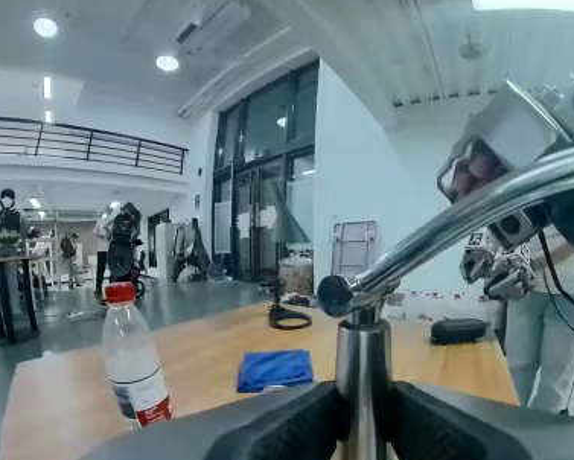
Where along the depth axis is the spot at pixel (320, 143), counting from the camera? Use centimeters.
Maybe 355.5 centimeters.

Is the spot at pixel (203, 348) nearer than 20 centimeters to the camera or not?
No

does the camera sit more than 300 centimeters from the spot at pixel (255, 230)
Yes

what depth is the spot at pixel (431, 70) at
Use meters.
Roughly 1.920 meters.

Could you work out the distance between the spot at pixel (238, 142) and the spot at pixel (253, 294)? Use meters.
Somewhere around 3.349 meters.

